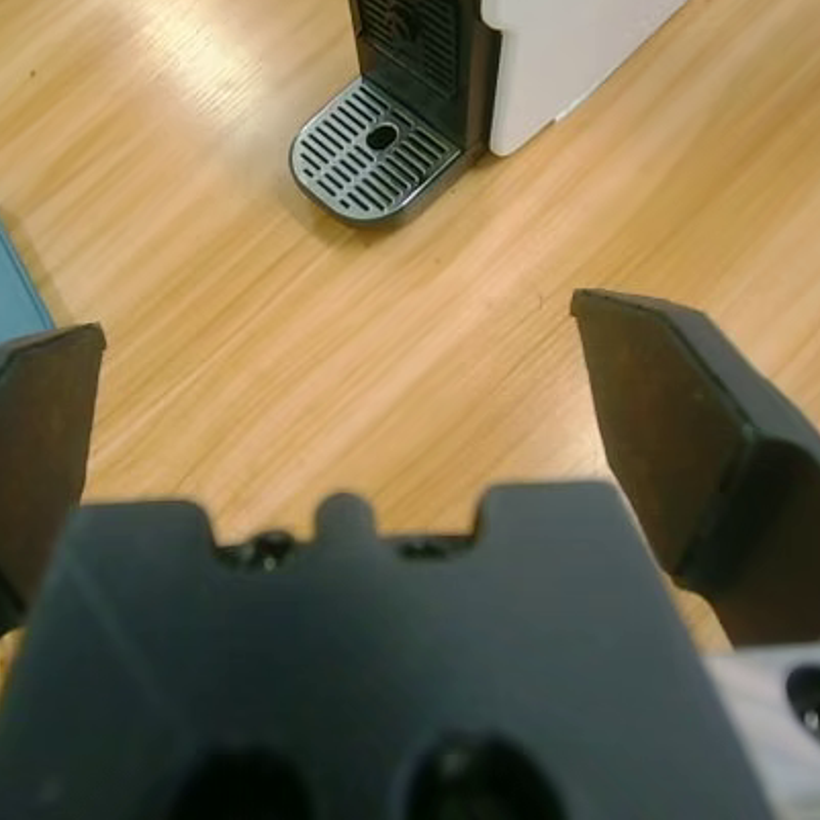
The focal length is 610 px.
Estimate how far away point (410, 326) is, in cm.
33.6
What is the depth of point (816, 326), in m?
0.303
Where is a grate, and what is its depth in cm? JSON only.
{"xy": [365, 156], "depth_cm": 34.5}
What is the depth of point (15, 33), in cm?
45.3
